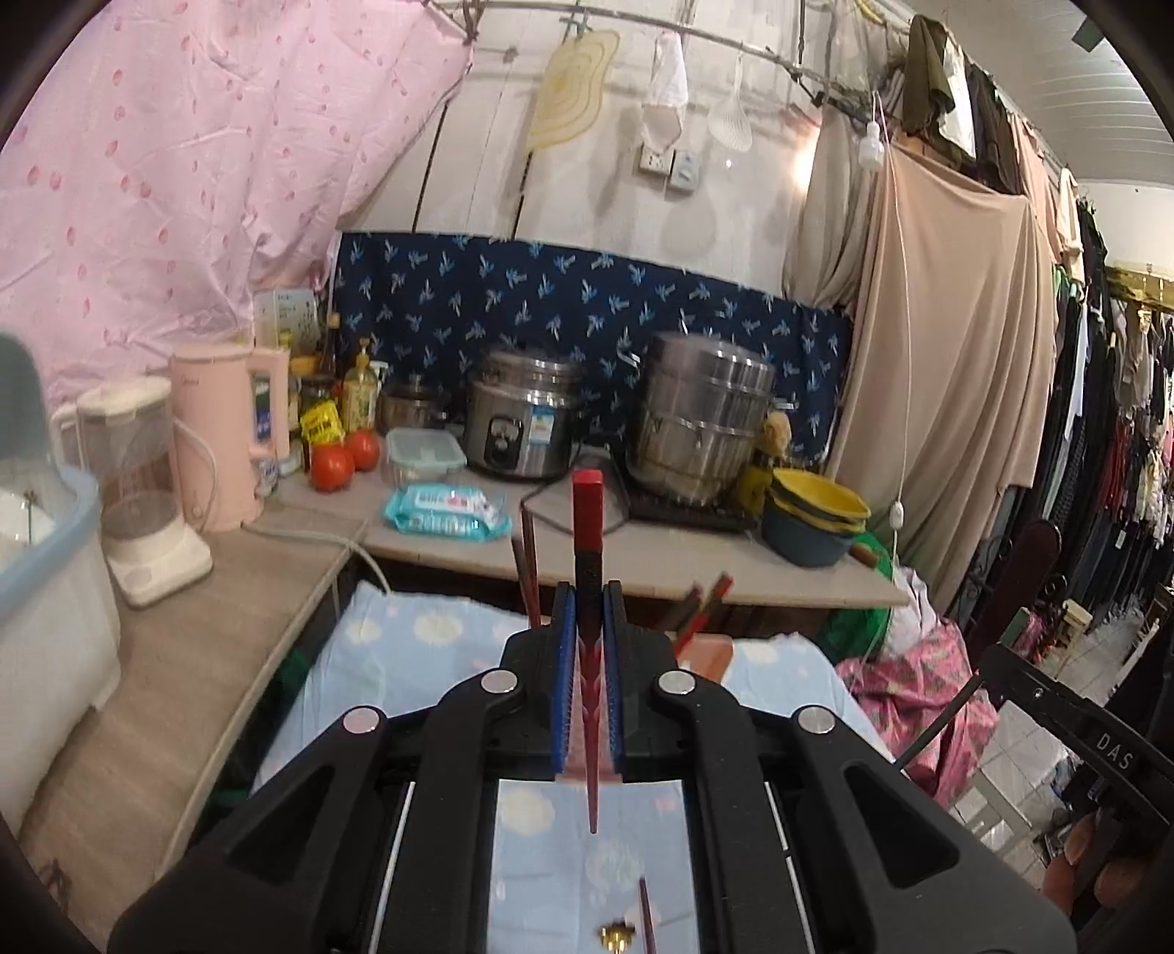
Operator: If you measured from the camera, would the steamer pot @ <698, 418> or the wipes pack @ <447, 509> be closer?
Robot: the wipes pack
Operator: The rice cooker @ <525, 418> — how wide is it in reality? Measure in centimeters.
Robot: approx. 21.8 cm
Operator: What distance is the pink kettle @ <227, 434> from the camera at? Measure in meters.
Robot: approx. 0.446 m
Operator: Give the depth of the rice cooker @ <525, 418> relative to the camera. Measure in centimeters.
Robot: approx. 86.9 cm
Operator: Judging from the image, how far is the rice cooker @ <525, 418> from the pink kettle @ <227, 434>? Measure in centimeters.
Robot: approx. 55.0 cm
